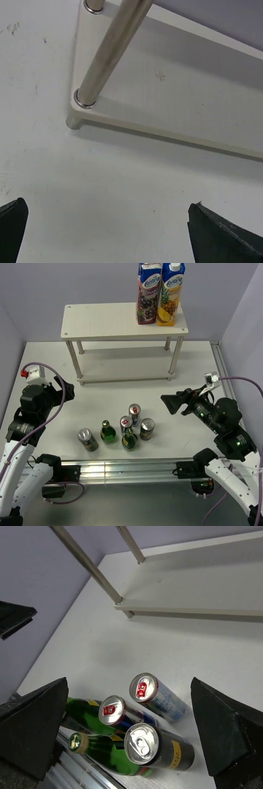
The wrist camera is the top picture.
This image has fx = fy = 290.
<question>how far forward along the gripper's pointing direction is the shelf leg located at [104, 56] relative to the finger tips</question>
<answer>0.188 m</answer>
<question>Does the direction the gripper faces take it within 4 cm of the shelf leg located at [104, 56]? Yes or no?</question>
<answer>Yes</answer>
